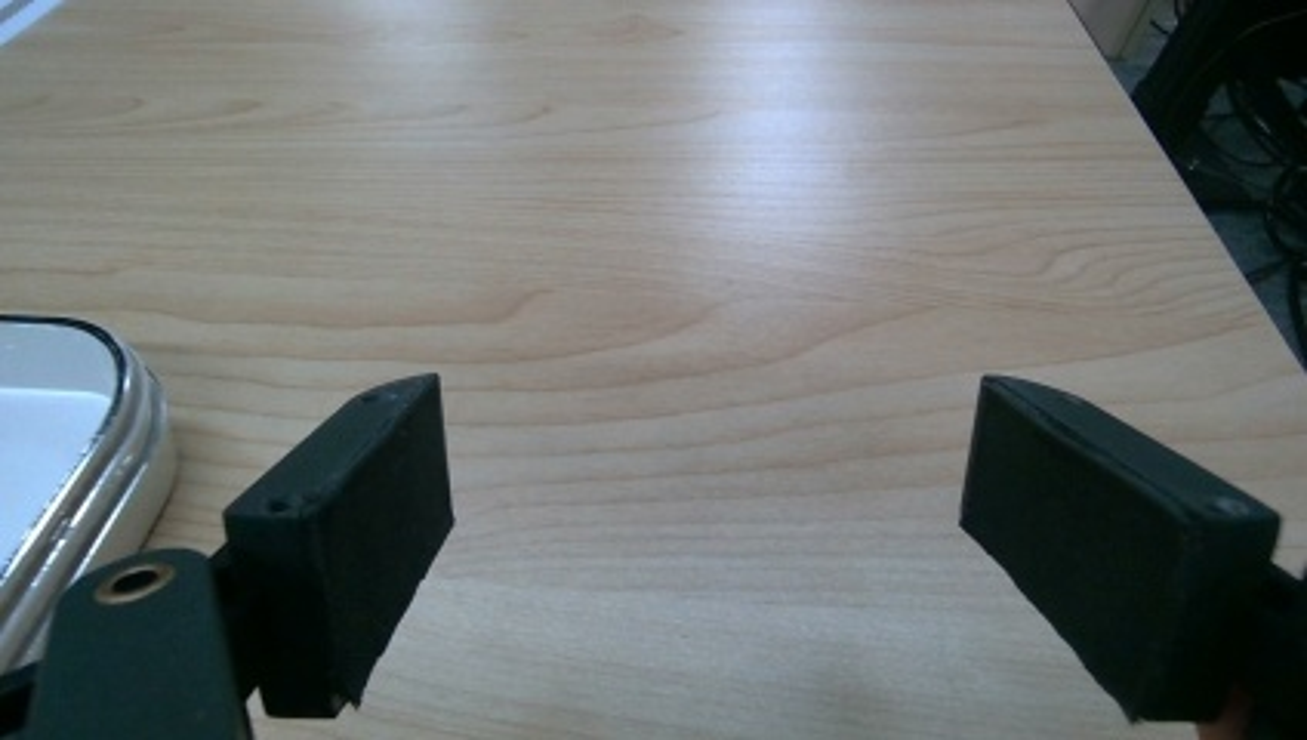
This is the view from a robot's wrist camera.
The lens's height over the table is 139 mm.
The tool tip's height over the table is 46 mm.
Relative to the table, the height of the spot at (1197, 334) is 0 mm.
